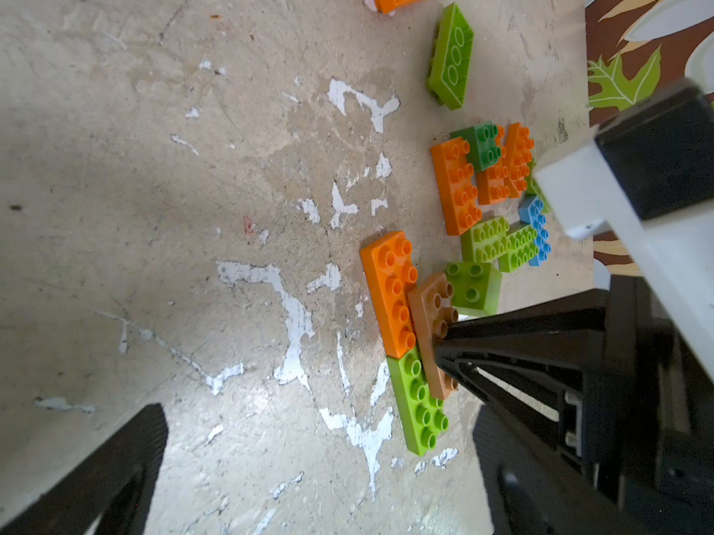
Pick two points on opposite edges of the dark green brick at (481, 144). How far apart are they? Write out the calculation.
True size ~ 3.3 cm
Opposite edges: (471, 126), (493, 164)
Size in pixels = sqrt((493 - 471)**2 + (164 - 126)**2) = 44 px
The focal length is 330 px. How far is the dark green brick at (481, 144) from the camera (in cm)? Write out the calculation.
Depth = focal length * true size / size in pixels = 330 * 3.3 / 44 = 24.8 cm
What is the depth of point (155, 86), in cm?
12.0
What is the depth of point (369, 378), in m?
0.189
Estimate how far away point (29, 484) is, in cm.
9.5
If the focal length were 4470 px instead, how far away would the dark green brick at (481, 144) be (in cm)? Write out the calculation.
Depth = focal length * true size / size in pixels = 4470 * 3.3 / 44 = 335.2 cm
